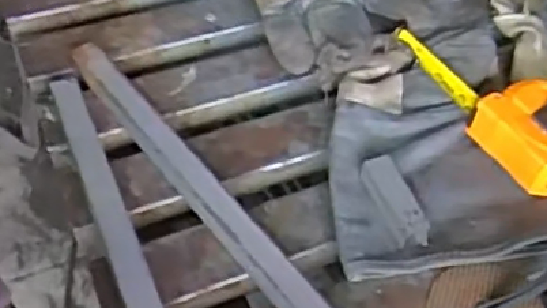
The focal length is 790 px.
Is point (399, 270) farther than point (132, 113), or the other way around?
point (132, 113)

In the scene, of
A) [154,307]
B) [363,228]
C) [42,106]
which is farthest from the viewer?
[42,106]

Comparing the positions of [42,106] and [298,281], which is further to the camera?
[42,106]

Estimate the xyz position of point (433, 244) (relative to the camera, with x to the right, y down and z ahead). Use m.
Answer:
(0.105, 0.060, 0.514)

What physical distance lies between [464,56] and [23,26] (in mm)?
364

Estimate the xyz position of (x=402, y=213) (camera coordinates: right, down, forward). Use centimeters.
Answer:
(8.4, 3.9, 50.9)

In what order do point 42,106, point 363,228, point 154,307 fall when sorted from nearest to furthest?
1. point 154,307
2. point 363,228
3. point 42,106

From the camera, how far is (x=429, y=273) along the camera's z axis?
19.71 inches

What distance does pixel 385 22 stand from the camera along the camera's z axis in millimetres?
610

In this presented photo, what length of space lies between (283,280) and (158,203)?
11.7 centimetres

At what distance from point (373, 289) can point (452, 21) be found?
0.226 m

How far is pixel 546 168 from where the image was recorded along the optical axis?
0.517m

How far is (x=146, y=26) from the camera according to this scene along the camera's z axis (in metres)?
0.663

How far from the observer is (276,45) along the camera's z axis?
0.637 m

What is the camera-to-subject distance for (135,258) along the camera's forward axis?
1.628ft

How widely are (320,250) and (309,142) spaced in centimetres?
9.0

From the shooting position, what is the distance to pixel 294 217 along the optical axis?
53.6 centimetres

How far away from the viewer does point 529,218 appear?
52.4 centimetres

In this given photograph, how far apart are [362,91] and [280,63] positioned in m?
0.080

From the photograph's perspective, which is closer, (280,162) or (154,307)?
(154,307)

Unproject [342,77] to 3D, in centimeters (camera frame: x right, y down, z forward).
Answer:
(5.2, -5.8, 59.3)

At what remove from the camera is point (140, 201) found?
21.42 inches

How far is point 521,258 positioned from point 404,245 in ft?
0.254
